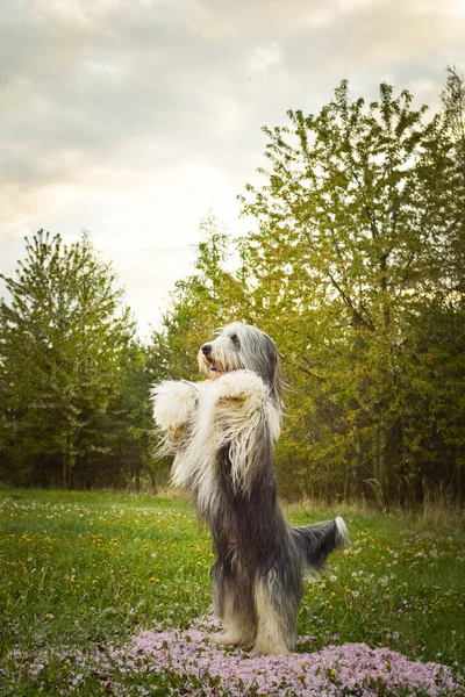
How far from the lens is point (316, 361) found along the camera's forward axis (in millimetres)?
16703

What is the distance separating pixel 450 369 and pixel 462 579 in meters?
7.96

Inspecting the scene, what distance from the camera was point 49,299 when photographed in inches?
1060

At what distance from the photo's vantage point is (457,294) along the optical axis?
15.3 meters

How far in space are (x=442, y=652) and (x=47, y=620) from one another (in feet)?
9.98

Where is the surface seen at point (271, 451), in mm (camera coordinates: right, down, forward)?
(272, 718, 4633)

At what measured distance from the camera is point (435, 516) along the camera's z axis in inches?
534

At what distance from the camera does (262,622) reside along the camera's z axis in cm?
467

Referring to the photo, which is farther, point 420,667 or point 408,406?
point 408,406

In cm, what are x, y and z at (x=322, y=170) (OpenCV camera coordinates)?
(230, -456, 1694)

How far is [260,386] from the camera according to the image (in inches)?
174

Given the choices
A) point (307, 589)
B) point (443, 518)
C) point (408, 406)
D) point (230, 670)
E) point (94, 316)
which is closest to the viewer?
point (230, 670)

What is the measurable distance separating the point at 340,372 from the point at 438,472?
248 inches

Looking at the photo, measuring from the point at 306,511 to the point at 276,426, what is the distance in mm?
11531

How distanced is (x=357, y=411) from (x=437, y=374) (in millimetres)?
1962

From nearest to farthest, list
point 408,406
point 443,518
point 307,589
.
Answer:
point 307,589 → point 443,518 → point 408,406

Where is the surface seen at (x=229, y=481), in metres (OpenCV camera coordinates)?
(-0.02, 0.93, 4.65)

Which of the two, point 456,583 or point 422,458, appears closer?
point 456,583

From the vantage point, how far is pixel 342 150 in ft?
54.8

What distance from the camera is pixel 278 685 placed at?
3990 millimetres

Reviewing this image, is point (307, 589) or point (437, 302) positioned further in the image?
point (437, 302)

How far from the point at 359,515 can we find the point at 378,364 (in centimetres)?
339

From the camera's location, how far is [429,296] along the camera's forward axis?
618 inches
